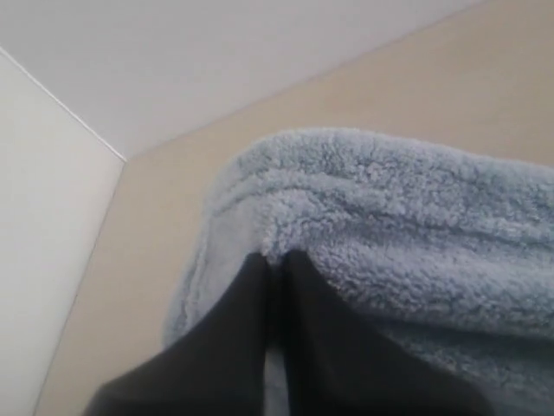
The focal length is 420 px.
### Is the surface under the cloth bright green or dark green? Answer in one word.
Tan

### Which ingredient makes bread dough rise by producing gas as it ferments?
Yeast

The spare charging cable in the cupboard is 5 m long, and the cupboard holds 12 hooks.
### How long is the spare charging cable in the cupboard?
5 m

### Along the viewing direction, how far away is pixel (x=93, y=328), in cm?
53.4 centimeters

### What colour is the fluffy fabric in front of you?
Pale blue-grey

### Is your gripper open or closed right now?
Closed, or nearly so

